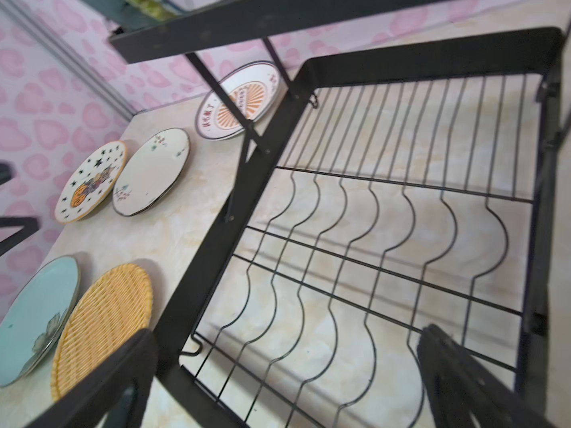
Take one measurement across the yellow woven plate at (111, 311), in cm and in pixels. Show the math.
True span: about 17.8 cm
Edge pixels: (53, 360), (149, 280)
Span in pixels = sqrt((149 - 53)^2 + (360 - 280)^2) = 125 px
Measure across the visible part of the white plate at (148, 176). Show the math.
True span: about 20.0 cm
Edge pixels: (123, 215), (180, 128)
Span in pixels = sqrt((180 - 123)^2 + (215 - 128)^2) = 104 px
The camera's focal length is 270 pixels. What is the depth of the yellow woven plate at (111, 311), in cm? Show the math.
Distance = focal length * true span / span in pixels = 270 * 17.8 / 125 = 38.4 cm
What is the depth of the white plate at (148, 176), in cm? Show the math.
Distance = focal length * true span / span in pixels = 270 * 20.0 / 104 = 51.9 cm
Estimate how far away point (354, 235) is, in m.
0.288
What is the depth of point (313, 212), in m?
0.326
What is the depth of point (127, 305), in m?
0.392
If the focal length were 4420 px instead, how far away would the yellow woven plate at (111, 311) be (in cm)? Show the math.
Distance = focal length * true span / span in pixels = 4420 * 17.8 / 125 = 629.4 cm
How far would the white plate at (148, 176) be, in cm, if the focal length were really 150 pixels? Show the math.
Distance = focal length * true span / span in pixels = 150 * 20.0 / 104 = 28.8 cm
